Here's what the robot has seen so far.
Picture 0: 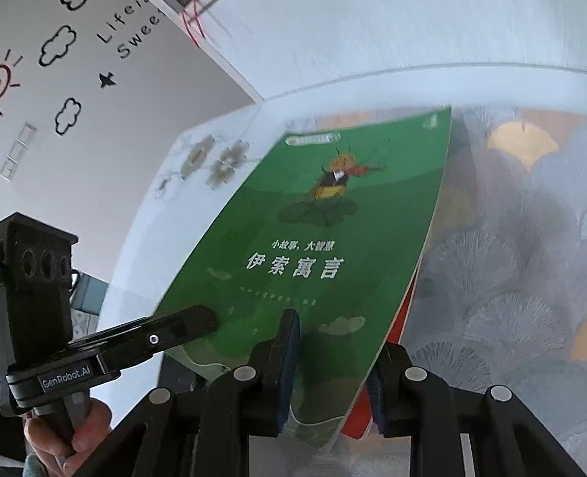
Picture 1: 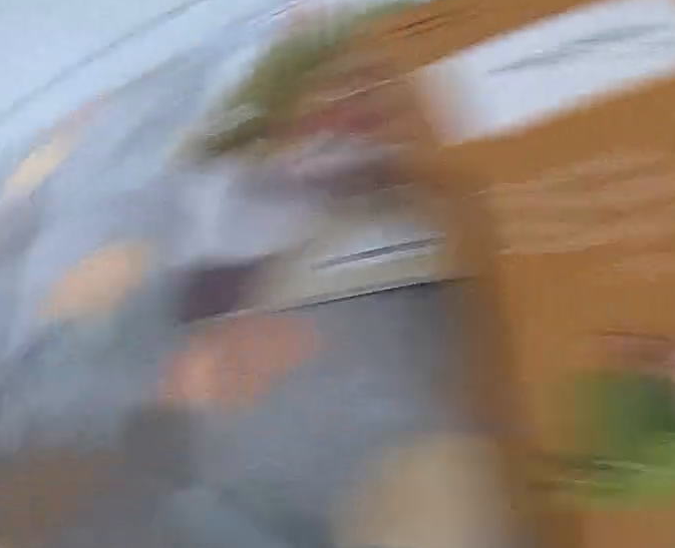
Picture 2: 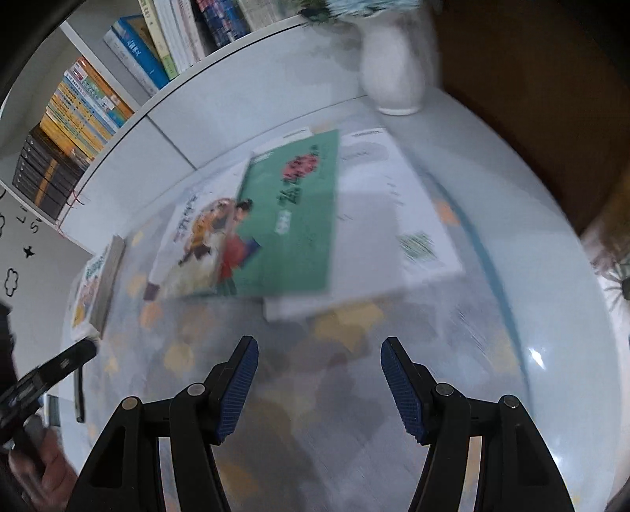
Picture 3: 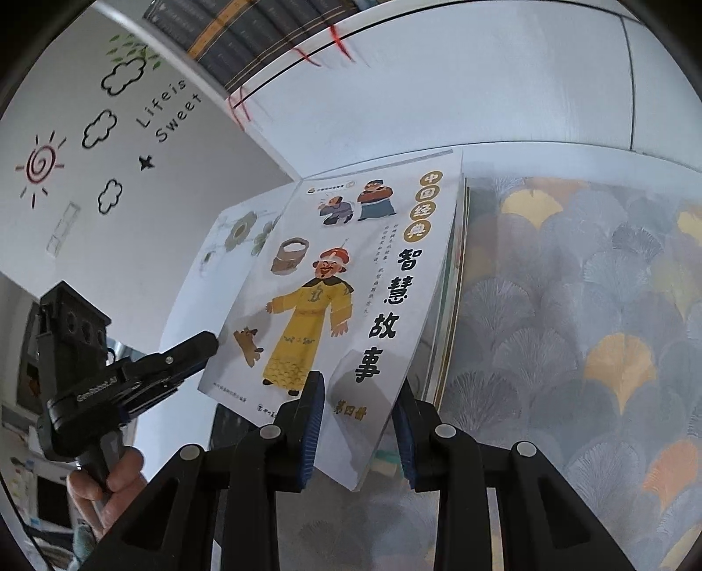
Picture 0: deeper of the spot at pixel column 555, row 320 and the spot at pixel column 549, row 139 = the spot at pixel column 549, row 139
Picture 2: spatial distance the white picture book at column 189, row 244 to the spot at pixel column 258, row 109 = 26 centimetres
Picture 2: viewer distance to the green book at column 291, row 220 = 25 centimetres
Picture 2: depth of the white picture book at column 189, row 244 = 31 centimetres
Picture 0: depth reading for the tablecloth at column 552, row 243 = 11 centimetres
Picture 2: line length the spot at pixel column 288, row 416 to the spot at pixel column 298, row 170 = 27 centimetres
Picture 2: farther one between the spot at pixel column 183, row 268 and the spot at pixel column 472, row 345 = the spot at pixel column 183, row 268
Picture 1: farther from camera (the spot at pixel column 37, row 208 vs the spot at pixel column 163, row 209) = the spot at pixel column 37, row 208
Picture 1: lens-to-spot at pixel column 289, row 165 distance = 25 centimetres
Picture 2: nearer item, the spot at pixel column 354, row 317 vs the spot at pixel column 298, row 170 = the spot at pixel column 354, row 317
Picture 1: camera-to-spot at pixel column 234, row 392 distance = 21 centimetres
